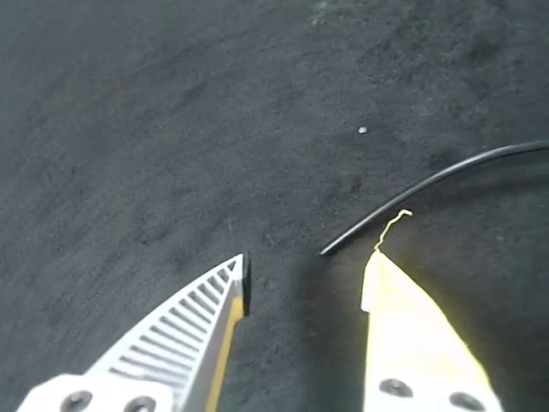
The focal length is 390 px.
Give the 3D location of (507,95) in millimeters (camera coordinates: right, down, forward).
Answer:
(86, -37, 139)

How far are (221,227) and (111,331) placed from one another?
2.34 inches

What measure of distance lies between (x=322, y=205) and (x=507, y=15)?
9.8 cm

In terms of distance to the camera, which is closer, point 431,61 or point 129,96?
point 431,61

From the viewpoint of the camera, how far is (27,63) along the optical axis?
7.32 inches

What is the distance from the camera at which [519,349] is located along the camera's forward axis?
0.125 metres

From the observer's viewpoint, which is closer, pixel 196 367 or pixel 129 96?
pixel 196 367

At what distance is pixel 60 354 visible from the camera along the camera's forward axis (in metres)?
0.156

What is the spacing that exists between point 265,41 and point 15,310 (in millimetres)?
153

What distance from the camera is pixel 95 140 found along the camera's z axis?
0.560 feet

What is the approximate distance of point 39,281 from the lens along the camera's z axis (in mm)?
163

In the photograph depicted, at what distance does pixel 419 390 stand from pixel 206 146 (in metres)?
0.117

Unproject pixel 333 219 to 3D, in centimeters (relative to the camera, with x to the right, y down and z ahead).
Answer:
(2.5, 0.7, 14.4)

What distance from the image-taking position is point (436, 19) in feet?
0.491

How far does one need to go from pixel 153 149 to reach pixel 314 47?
0.257ft

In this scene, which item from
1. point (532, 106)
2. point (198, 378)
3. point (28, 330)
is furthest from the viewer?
point (28, 330)

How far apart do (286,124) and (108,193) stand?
0.080 m

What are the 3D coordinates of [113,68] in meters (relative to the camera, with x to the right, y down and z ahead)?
(-0.068, -0.059, 0.176)

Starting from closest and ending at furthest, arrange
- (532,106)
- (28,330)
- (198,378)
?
(198,378)
(532,106)
(28,330)

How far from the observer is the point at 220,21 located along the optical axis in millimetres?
169

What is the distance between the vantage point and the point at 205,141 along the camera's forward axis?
0.160m

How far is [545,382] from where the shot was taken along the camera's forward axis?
12.1 centimetres
